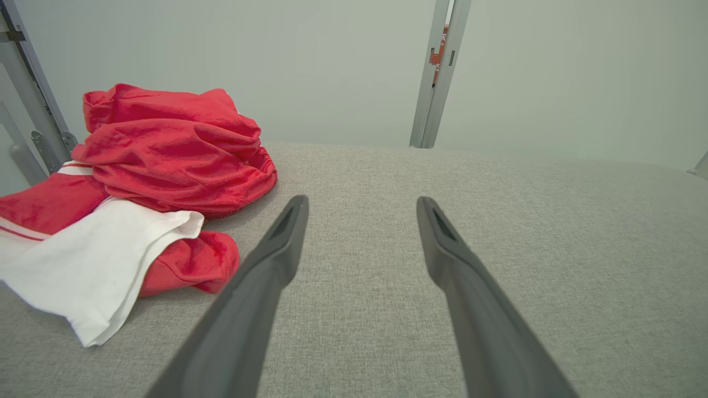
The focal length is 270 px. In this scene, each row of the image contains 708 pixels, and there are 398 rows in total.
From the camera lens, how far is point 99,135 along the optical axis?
216 millimetres

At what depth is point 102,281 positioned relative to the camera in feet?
0.60

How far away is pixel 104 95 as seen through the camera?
252mm

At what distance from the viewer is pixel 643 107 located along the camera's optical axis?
2.447 feet

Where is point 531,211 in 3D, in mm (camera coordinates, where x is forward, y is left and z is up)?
(317, -210, -26)

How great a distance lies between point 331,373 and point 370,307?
54 mm

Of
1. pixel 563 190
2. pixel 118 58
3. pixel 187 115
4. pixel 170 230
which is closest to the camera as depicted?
pixel 170 230

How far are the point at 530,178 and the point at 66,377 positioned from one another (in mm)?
518

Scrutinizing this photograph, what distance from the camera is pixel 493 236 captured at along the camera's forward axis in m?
0.28

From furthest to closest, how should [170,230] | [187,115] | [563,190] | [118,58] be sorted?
[118,58], [563,190], [187,115], [170,230]

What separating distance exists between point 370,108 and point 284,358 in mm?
652

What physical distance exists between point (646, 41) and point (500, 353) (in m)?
1.03

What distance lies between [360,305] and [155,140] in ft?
0.70

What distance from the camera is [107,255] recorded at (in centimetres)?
19.0

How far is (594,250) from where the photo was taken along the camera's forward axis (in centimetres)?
27.2

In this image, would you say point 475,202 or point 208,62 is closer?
point 475,202

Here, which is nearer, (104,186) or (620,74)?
(104,186)

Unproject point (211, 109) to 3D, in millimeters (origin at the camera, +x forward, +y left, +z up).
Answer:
(274, 146, 83)

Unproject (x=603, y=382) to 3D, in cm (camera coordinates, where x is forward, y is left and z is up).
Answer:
(17.6, -17.3, -13.3)

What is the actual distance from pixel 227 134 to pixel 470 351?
27.0 cm

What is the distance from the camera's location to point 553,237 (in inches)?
11.15

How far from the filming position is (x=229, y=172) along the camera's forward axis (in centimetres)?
26.6

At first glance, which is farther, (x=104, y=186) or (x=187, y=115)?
(x=187, y=115)
